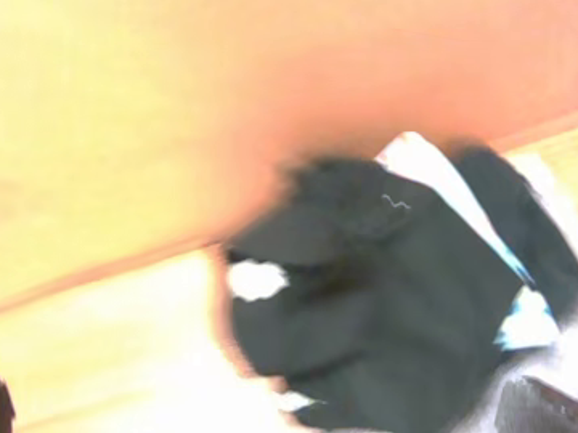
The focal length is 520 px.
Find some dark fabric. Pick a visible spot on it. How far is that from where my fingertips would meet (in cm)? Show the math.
Where the fingertips would meet: at (252, 403), depth ≈ 9.5 cm
Dark fabric: at (374, 334), depth ≈ 40.1 cm
Forward = object depth − fingertip depth = 40.1 − 9.5 = 30.6 cm
Right of the fingertips ≈ 9.3 cm
Down from the fingertips ≈ 5.9 cm
Total distance = √(forward² + right² + down²) = √(30.6² + 9.3² + 5.9²) = 32.5 cm
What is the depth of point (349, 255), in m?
0.404
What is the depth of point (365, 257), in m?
0.408
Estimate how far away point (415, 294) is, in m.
0.408
